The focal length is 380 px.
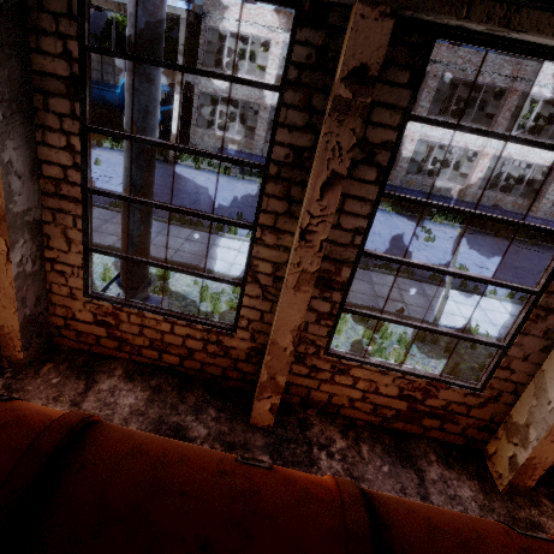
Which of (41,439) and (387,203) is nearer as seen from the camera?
(41,439)

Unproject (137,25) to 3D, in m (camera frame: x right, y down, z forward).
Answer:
(-2.16, -3.88, 5.69)

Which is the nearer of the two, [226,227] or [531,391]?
[531,391]

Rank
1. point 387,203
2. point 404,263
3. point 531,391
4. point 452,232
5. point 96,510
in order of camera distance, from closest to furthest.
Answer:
point 96,510 → point 404,263 → point 531,391 → point 452,232 → point 387,203

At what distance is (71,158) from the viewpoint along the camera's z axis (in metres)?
5.75

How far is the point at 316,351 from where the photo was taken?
7009 millimetres

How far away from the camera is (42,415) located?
159 inches

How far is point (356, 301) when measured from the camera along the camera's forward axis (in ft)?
41.8

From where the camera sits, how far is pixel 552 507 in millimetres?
7002

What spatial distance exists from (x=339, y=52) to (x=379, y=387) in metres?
5.55

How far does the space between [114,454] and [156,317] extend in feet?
11.4

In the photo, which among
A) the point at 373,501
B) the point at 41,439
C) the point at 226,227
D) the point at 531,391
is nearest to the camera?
the point at 41,439

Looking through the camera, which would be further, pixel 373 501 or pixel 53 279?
pixel 53 279

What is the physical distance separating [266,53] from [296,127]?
49860 millimetres

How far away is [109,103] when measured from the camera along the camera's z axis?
25.2m

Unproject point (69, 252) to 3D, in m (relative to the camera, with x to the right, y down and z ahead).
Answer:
(-3.65, -0.43, 6.54)

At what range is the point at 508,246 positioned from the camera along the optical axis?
2157 centimetres

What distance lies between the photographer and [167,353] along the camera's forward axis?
24.2 ft

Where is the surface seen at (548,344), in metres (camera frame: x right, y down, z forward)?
(4.37, 1.07, 6.49)

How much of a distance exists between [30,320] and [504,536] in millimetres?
7369

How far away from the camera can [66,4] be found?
15.7 feet

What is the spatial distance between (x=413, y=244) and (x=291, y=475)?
16.3 meters

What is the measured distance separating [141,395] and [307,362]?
3037 millimetres
